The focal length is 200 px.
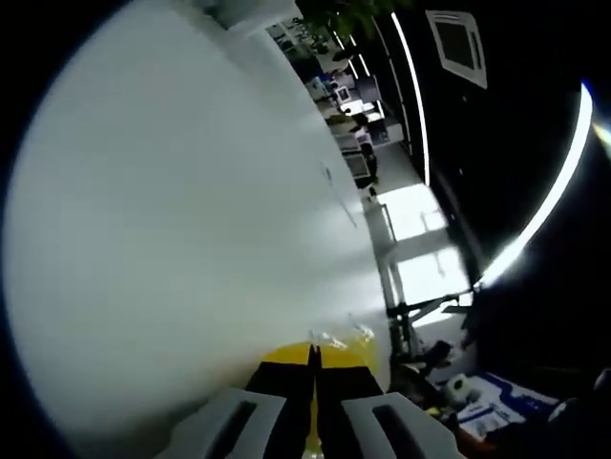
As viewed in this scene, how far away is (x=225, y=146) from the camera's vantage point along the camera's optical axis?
14.8cm

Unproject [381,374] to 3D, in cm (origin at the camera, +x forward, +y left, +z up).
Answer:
(49.6, -19.3, -36.6)

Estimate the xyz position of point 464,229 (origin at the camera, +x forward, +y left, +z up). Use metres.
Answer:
(3.500, -3.202, 0.440)

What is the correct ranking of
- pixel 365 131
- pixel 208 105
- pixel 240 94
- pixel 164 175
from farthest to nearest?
pixel 365 131, pixel 240 94, pixel 208 105, pixel 164 175

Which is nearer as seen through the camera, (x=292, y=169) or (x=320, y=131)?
(x=292, y=169)

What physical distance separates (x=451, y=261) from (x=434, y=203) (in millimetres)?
1729

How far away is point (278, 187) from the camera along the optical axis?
0.738 feet

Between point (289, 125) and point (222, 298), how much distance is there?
0.341 m

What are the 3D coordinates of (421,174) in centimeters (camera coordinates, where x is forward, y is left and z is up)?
(528.5, -322.6, 231.8)

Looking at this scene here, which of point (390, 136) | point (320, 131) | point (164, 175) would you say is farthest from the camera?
point (390, 136)

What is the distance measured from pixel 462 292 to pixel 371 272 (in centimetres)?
76.7

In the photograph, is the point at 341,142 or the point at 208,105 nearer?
the point at 208,105

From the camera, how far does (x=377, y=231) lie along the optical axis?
5.554ft

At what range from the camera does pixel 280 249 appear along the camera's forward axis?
19.6 cm

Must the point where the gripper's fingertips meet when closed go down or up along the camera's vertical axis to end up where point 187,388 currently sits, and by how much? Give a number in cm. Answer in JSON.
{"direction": "down", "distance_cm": 1.9}

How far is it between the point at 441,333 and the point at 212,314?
4.903 m

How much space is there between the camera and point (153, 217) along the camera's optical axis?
0.079 meters

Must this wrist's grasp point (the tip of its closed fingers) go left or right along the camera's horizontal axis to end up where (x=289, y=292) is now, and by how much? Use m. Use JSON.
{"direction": "left", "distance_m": 0.022}

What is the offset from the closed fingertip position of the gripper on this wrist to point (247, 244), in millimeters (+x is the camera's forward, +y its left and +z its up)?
(27, 51, 55)

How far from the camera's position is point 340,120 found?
218.8cm

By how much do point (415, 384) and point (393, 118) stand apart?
274.13 inches

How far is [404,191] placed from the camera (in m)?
5.377

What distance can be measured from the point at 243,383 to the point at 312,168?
37.7cm

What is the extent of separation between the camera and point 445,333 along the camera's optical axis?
11.792 feet

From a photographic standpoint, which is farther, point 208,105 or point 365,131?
point 365,131

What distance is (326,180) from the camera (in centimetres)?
46.8

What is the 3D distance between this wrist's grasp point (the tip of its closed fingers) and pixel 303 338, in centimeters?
7.3
